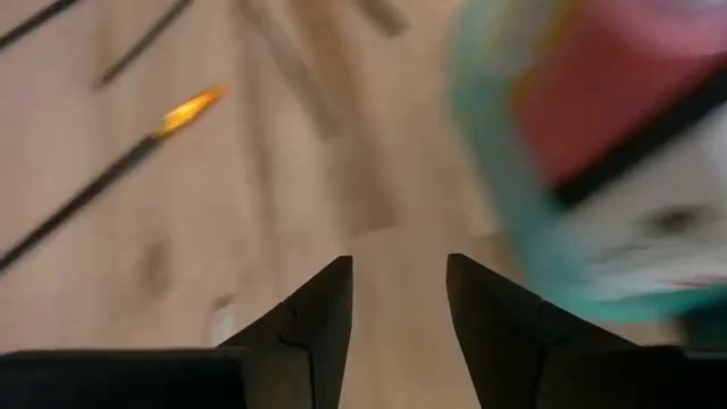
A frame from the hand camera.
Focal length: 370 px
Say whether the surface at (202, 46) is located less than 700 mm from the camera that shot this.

Yes.

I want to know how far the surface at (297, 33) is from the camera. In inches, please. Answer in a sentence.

The distance from the camera to the surface at (297, 33) is 11.3 in.

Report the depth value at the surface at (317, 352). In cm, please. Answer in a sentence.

The camera sees the surface at (317, 352) at a depth of 6.3 cm.

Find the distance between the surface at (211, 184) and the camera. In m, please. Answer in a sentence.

The depth of the surface at (211, 184) is 0.243 m.

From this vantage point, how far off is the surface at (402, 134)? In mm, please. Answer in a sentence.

The estimated depth of the surface at (402, 134) from the camera is 260 mm.

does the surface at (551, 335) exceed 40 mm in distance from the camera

Yes.

